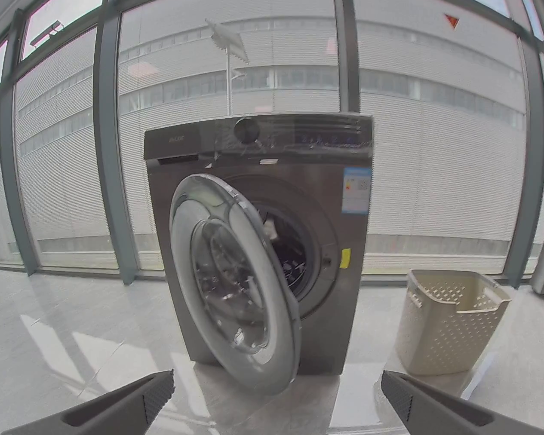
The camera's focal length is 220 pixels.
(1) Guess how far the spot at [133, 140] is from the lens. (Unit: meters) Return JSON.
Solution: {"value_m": 1.338}
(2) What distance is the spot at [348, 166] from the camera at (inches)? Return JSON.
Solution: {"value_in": 20.2}
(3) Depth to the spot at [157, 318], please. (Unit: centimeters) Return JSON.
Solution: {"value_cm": 102.3}
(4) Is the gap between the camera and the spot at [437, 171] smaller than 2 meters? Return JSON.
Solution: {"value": true}
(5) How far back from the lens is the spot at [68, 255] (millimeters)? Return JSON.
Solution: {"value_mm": 1581}
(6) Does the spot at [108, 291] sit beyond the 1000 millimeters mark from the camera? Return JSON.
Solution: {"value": true}
